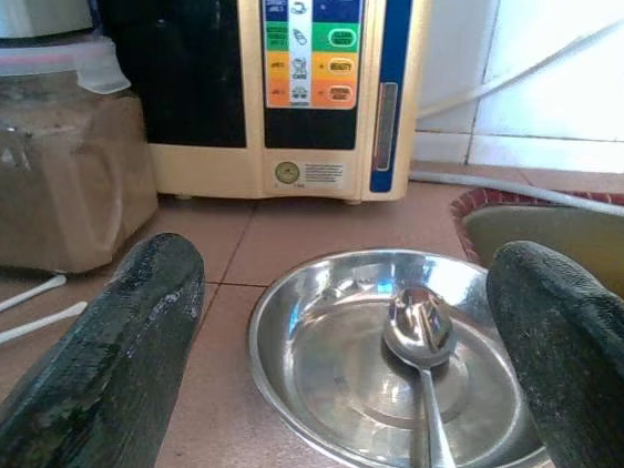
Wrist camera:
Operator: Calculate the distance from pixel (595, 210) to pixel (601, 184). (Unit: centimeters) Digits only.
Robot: 6.4
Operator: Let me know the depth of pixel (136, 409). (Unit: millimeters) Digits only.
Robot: 67
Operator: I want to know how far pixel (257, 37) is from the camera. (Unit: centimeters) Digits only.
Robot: 32.0
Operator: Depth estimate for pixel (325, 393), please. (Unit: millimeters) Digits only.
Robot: 223
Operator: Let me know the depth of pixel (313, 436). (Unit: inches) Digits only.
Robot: 6.9
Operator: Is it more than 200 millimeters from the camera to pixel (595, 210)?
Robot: yes
